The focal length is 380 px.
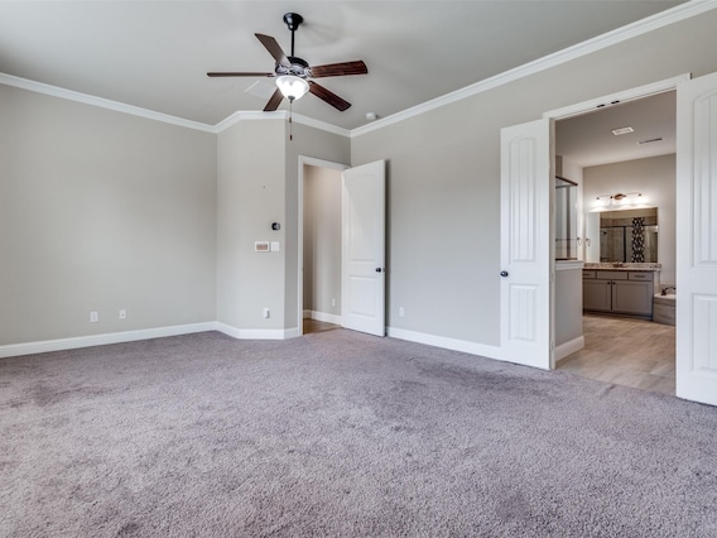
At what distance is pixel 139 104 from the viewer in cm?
462

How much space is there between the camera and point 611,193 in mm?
7922

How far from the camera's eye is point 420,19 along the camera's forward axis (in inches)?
120

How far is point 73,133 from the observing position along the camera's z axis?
4323 millimetres

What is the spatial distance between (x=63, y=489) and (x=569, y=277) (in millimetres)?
4862

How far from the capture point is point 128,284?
15.5ft

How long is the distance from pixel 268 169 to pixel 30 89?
265 cm

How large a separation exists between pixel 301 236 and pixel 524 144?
2894 millimetres

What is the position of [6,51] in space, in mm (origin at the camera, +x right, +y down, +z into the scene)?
(-3234, -2002, 3380)

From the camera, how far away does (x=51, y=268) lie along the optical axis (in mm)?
4180

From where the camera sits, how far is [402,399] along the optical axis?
2.94 metres

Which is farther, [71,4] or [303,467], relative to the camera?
[71,4]

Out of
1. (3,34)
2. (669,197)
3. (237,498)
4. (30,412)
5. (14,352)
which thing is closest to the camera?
(237,498)

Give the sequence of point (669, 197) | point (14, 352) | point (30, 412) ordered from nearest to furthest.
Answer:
point (30, 412) → point (14, 352) → point (669, 197)

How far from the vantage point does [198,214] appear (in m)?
5.37

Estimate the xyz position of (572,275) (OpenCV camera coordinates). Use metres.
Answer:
(2.53, 0.08, 4.61)

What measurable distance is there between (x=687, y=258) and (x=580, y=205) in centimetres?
574

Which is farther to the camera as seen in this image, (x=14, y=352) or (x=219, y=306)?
(x=219, y=306)

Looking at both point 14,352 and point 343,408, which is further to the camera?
point 14,352

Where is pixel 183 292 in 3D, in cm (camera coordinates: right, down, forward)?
(-245, 33, 524)

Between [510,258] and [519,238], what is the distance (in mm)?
221

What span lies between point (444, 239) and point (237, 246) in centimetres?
272

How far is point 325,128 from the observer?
214 inches
